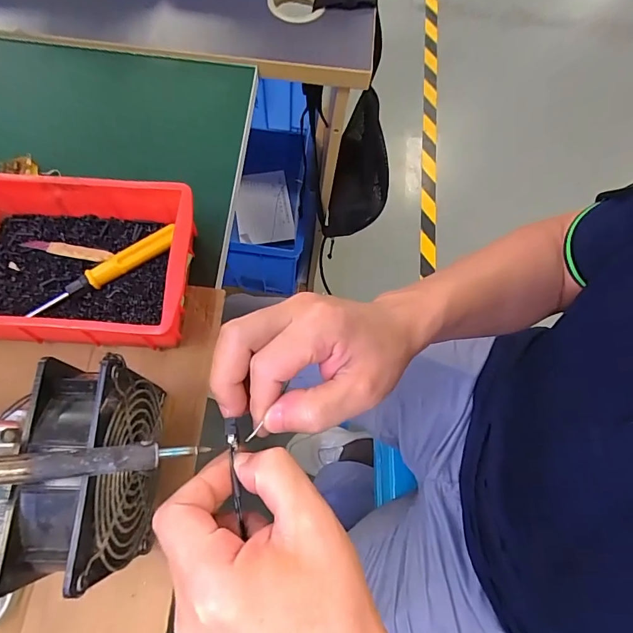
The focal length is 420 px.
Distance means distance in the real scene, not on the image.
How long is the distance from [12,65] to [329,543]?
56.6cm

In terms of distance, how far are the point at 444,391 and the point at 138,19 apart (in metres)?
0.60

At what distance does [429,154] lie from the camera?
1.35 m

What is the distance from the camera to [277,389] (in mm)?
240

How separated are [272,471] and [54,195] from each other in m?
0.30

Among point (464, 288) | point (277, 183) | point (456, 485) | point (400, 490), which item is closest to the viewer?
point (464, 288)

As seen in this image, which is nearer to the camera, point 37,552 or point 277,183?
point 37,552

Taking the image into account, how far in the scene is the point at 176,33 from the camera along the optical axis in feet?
1.72

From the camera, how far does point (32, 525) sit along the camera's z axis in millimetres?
212

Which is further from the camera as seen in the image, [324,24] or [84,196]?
[324,24]

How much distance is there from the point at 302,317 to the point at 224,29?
45.5cm

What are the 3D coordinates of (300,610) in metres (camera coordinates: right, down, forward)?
(-0.008, 0.126, 0.182)

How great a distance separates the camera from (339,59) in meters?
0.56

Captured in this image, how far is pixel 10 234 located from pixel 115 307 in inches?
4.89

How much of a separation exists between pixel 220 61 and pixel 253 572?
49.7cm

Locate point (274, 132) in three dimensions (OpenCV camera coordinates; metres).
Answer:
(-0.126, -0.537, 1.221)

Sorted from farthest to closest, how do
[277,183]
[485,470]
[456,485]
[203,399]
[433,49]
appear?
[433,49], [277,183], [456,485], [485,470], [203,399]

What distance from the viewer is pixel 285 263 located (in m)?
0.90

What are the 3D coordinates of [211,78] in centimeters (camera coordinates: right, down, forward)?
(-12.2, -27.5, 48.1)

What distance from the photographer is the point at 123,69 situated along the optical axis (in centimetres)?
47.3

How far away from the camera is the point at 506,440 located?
417mm

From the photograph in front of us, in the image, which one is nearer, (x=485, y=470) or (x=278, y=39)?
(x=485, y=470)

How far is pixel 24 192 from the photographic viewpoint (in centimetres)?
34.3
